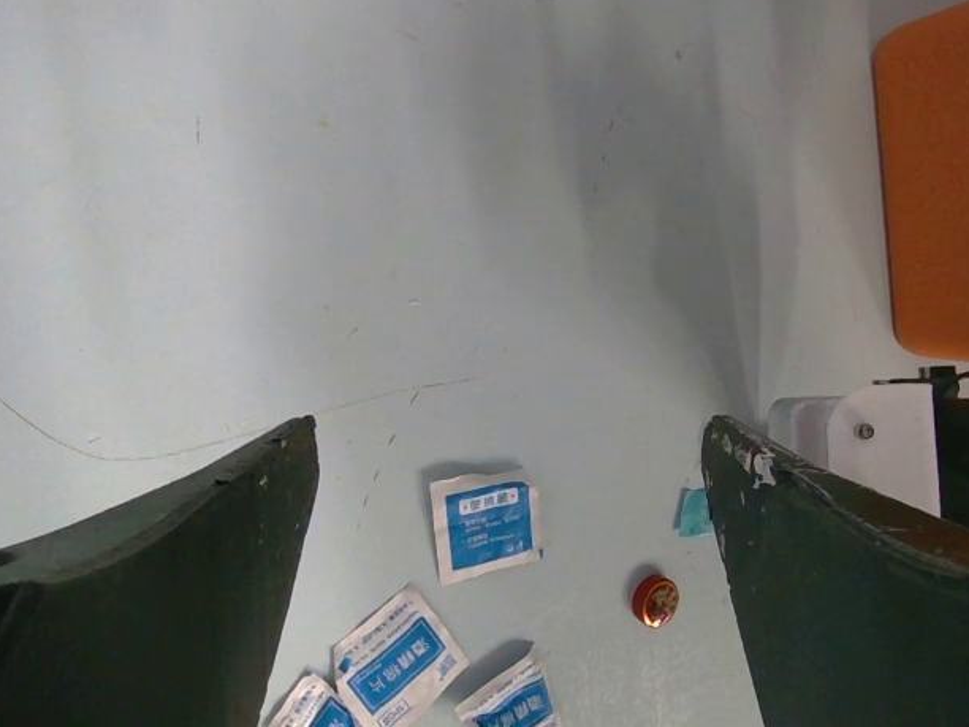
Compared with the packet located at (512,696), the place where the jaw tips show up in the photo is higher.
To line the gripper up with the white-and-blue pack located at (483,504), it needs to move 1.2 cm left.
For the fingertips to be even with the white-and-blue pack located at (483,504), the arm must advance 5.8 cm.
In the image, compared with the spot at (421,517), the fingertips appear higher.
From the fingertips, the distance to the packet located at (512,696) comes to 21.6 cm.
